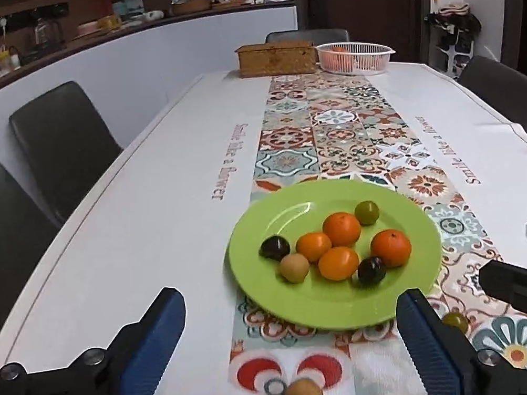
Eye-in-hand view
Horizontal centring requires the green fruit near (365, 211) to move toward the left.
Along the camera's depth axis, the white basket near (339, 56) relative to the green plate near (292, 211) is farther.
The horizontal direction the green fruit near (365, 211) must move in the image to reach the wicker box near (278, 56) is left.
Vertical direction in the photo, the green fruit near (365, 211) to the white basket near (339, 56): up.
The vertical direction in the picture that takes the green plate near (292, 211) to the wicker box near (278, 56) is up.
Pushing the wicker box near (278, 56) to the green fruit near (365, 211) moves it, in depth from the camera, closer
